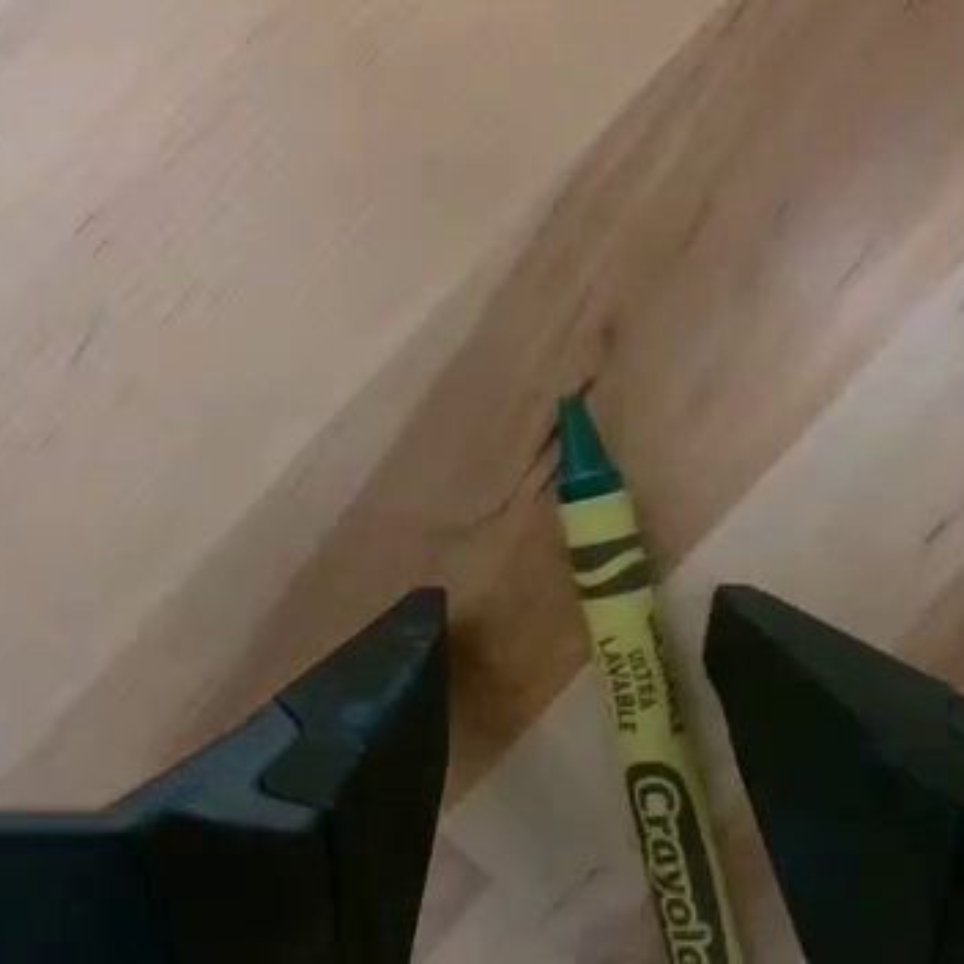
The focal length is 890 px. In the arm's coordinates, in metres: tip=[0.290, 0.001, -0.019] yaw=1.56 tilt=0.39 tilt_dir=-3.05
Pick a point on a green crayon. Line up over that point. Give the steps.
Green crayon: pixel (625, 675)
Going straight down, the gripper lands at: (597, 632)
Gap right in the image ≈ 0.003 m
Gap up in the image ≈ -0.003 m
Image right, in the arm's axes = (cos(yaw), sin(yaw)) = (cos(1.56), sin(1.56)) = (0.011, 1.000)
Image up, in the arm's axes = (-sin(yaw), cos(yaw)) = (-1.000, 0.011)
Move = gap right × image right + gap up × image up = 0.003 × (0.011, 1.000) + (-0.003) × (-1.000, 0.011) = (0.003, 0.003) m
Goal = tip + move = (0.290, 0.001) + (0.003, 0.003) = (0.293, 0.004) m
Length of the move = √(0.003² + 0.003²) = 0.004 m
Lined up to begin with (within 0.02 m)? 0.004 < 0.02, so yes
